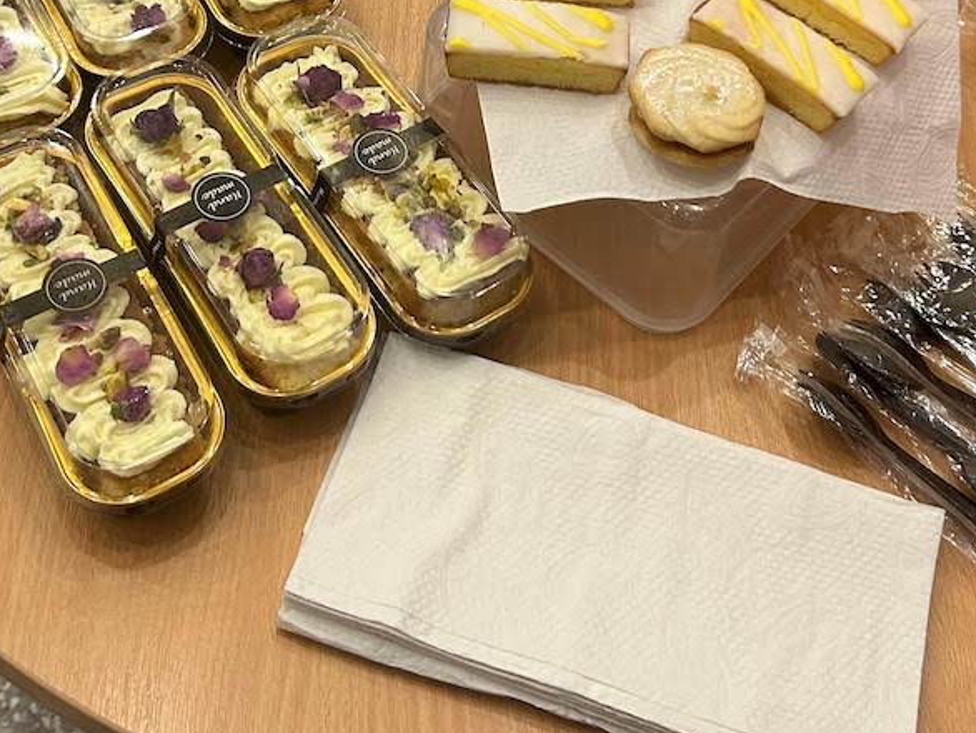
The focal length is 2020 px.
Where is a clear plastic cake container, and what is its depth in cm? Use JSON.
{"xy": [632, 235], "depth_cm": 69.1}
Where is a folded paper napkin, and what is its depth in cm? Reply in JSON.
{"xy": [627, 575], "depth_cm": 61.9}
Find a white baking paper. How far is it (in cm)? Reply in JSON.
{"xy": [785, 152], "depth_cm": 67.8}
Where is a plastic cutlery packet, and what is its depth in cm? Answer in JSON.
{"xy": [971, 387], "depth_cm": 67.6}
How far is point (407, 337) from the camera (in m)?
0.664
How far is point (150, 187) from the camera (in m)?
0.672
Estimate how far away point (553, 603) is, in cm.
61.2
